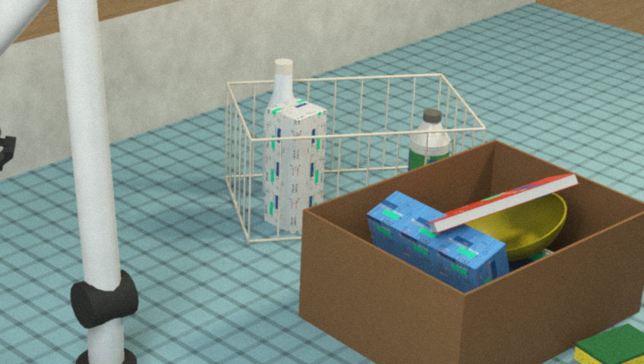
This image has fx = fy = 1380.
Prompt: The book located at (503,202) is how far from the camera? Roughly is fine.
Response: 1.9 metres

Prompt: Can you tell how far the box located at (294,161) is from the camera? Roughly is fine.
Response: 2.1 metres

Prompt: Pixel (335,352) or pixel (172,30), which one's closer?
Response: pixel (335,352)

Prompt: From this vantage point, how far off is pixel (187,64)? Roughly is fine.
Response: 2.6 metres

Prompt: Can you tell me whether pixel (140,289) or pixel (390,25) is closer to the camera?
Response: pixel (140,289)

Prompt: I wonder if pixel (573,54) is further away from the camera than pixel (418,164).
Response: yes

